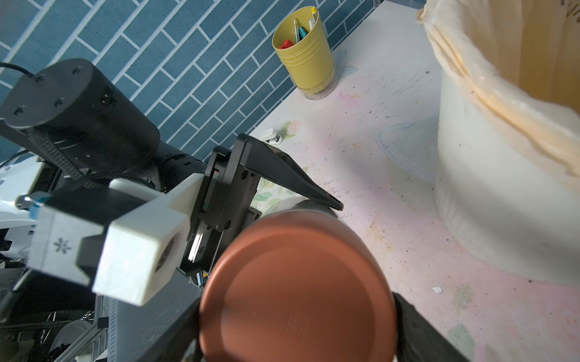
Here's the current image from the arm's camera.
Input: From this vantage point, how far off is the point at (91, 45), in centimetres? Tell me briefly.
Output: From the viewpoint of this photo, the point at (91, 45) is 41.8 cm away.
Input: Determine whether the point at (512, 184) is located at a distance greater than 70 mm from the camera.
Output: yes
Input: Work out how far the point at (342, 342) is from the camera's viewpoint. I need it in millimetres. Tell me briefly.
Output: From where the picture was taken, the point at (342, 342) is about 75 mm away.
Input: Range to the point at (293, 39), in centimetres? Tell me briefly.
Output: The point at (293, 39) lies at roughly 50.4 cm from the camera.
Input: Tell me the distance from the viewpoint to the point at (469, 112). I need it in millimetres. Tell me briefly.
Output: The depth of the point at (469, 112) is 116 mm.
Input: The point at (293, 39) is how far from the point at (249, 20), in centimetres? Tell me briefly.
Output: Measured point to point, the point at (249, 20) and the point at (293, 39) are 11.8 cm apart.
